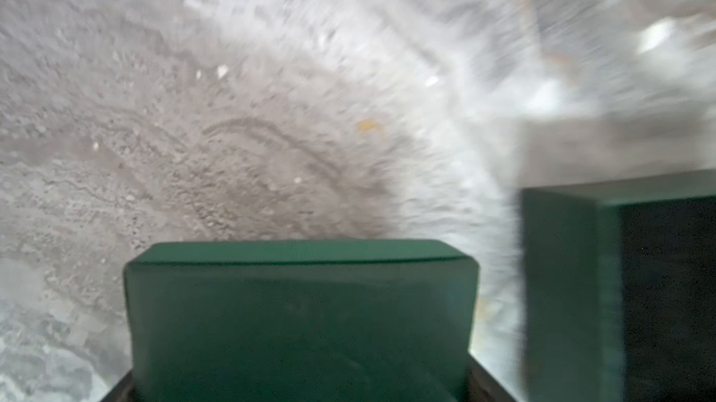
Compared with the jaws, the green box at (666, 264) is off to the right.
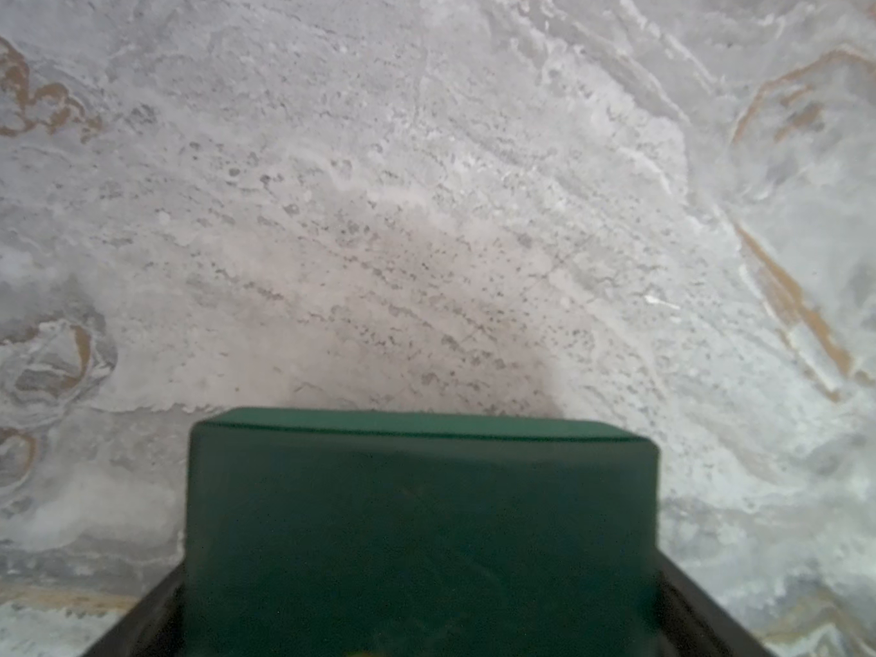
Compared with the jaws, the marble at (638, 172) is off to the right.
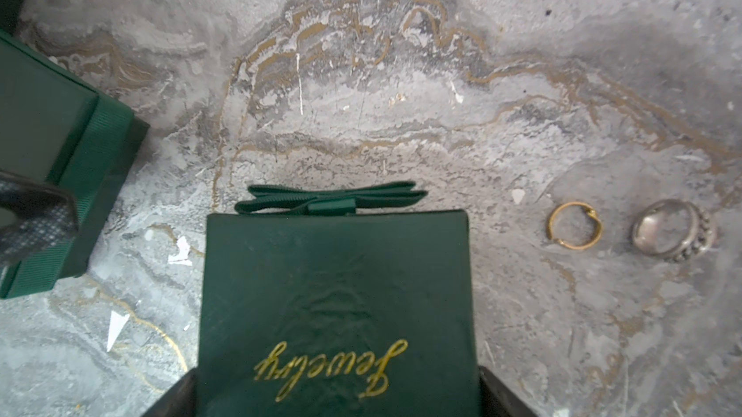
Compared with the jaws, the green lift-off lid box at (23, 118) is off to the left.
